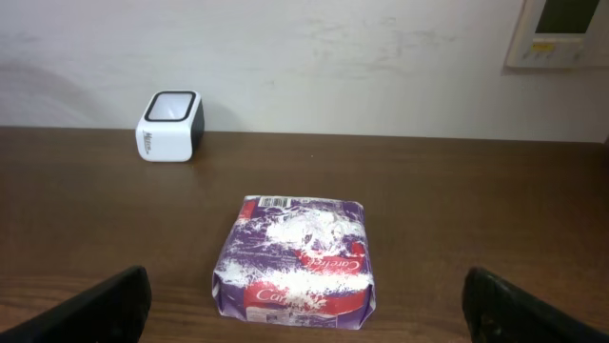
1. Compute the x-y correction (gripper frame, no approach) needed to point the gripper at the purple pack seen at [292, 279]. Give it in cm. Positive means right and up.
-0.8, -10.6
